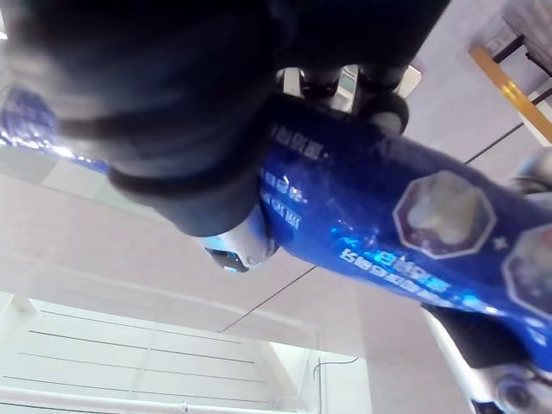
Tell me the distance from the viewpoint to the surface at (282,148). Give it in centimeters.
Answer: From the lens, the surface at (282,148) is about 7.7 centimeters away.
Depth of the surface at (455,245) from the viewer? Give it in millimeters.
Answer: The surface at (455,245) sits 75 millimeters from the camera.
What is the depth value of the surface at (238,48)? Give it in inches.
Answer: The distance between the lens and the surface at (238,48) is 1.8 inches.
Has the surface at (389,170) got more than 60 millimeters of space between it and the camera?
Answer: yes
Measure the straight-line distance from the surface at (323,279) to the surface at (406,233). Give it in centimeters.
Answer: A straight line from the surface at (323,279) to the surface at (406,233) would be 70.8 centimeters long.
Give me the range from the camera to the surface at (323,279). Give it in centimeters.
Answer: The surface at (323,279) appears at a camera distance of 75.1 centimeters.
